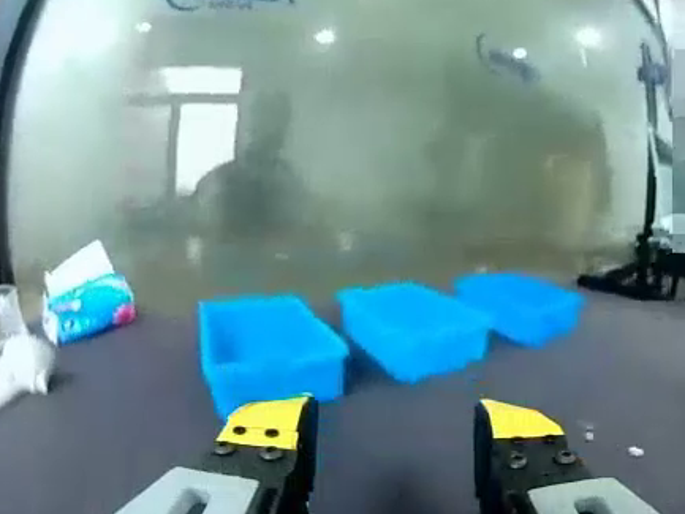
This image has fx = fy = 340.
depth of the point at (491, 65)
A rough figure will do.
Around 61 centimetres
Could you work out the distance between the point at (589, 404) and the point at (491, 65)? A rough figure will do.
Around 70 centimetres
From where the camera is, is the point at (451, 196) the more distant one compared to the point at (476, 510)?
Yes
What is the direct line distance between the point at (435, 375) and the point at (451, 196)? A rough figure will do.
Around 42 centimetres
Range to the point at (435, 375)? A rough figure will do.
Around 31 centimetres
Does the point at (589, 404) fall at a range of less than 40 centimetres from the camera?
Yes
